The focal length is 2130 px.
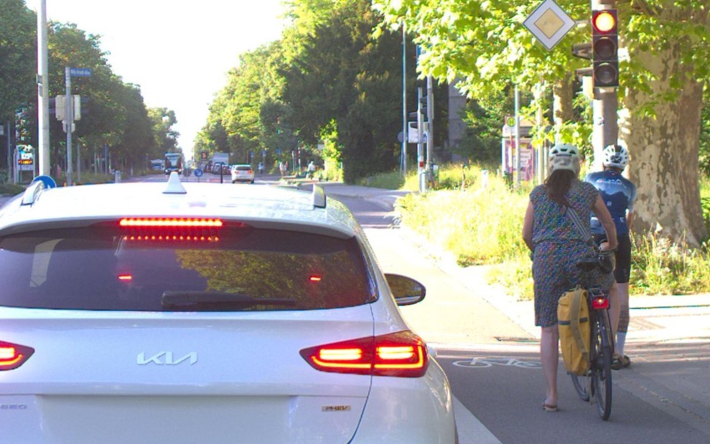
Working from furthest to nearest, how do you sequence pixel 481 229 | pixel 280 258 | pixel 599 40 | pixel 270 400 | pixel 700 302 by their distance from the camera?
pixel 481 229
pixel 599 40
pixel 700 302
pixel 280 258
pixel 270 400

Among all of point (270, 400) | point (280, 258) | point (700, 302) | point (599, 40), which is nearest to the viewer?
point (270, 400)

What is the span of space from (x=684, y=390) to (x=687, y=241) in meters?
10.6

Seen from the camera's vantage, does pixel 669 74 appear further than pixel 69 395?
Yes

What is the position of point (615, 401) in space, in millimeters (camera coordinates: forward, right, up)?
(13496, 1635, -1119)

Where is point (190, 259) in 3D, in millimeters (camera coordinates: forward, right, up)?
(6496, -504, -113)

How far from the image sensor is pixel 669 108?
2446 centimetres

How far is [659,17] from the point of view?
961 inches

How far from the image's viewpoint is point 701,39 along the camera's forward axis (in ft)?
84.5

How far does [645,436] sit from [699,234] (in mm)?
13176

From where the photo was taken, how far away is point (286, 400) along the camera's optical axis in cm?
611

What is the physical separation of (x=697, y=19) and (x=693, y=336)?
25.1 feet

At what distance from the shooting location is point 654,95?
2589cm

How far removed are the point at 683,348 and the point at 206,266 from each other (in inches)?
480

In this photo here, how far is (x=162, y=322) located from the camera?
6129 mm

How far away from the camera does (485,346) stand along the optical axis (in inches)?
739

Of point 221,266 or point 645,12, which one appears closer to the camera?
point 221,266

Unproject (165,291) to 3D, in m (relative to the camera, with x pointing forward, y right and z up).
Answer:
(6.21, -0.55, -0.20)

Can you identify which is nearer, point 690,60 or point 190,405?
point 190,405

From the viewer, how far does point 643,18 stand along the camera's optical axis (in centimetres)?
2440

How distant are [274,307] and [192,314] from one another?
0.24 metres

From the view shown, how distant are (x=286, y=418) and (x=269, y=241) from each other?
2.25 ft

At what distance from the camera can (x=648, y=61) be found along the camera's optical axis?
2601cm
